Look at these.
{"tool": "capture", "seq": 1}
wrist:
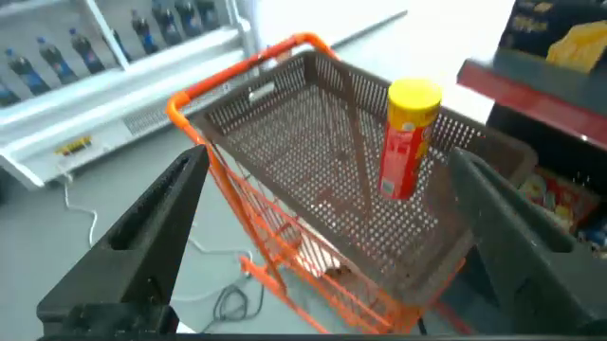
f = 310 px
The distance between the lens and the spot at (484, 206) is 10.3 centimetres.
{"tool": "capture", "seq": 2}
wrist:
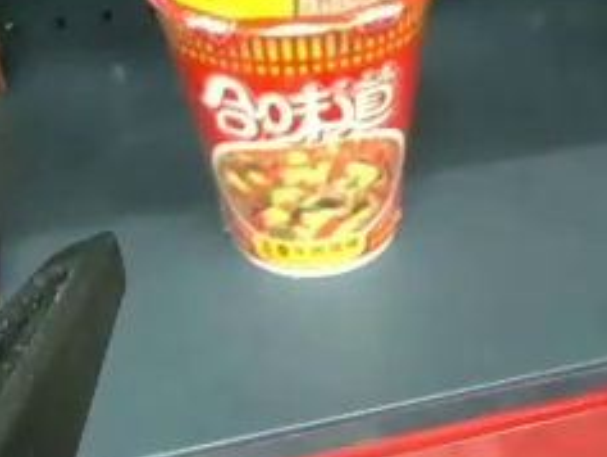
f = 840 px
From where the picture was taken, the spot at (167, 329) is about 30.5 centimetres away.
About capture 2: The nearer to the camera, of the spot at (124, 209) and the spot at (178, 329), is the spot at (178, 329).
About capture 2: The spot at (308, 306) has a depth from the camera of 30.9 centimetres.
